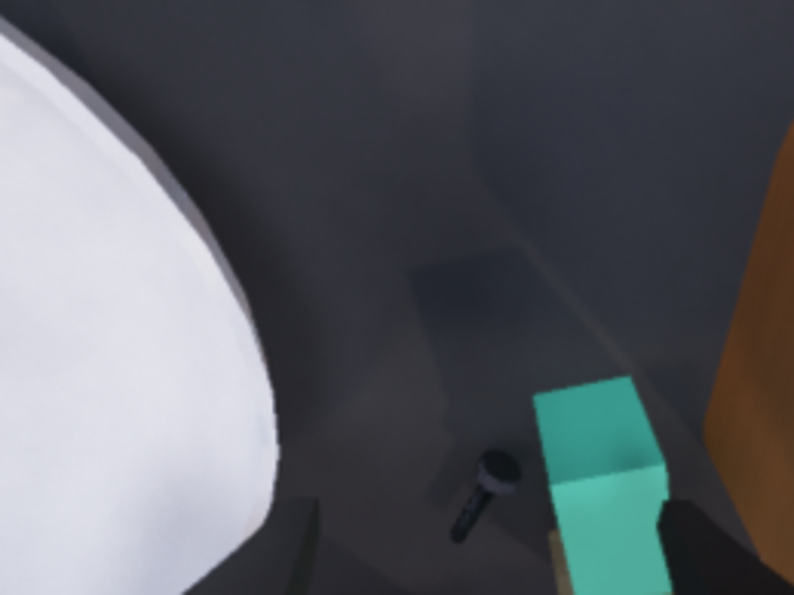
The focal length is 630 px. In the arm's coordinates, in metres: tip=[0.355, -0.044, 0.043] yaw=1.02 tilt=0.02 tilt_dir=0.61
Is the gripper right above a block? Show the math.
Block: at (605, 489)
Where the gripper would land: (476, 322)
Error right in the picture ≈ 0.033 m
Error up in the picture ≈ -0.028 m
Picture right, in the arm's axes = (cos(yaw), sin(yaw)) = (cos(1.02), sin(1.02)) = (0.523, 0.852)
Picture up, in the arm's axes = (-sin(yaw), cos(yaw)) = (-0.852, 0.523)
Move = error right · picture right + error up · picture up = 0.033 · (0.523, 0.852) + (-0.028) · (-0.852, 0.523) = (0.041, 0.013) m
Target = tip + move = (0.355, -0.044) + (0.041, 0.013) = (0.396, -0.031) m
Distance to move = √(0.041² + 0.013²) = 0.043 m
Lined up (within 0.02 m)? 0.043 ≥ 0.02, so no
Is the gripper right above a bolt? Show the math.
Bolt: at (495, 479)
Where the gripper would land: (476, 322)
Error right in the picture ≈ 0.007 m
Error up in the picture ≈ -0.047 m
Picture right, in the arm's axes = (cos(yaw), sin(yaw)) = (cos(1.02), sin(1.02)) = (0.523, 0.852)
Picture up, in the arm's axes = (-sin(yaw), cos(yaw)) = (-0.852, 0.523)
Move = error right · picture right + error up · picture up = 0.007 · (0.523, 0.852) + (-0.047) · (-0.852, 0.523) = (0.044, -0.019) m
Target = tip + move = (0.355, -0.044) + (0.044, -0.019) = (0.399, -0.063) m
Distance to move = √(0.044² + (-0.019)²) = 0.048 m
Lined up (within 0.02 m)? 0.048 ≥ 0.02, so no
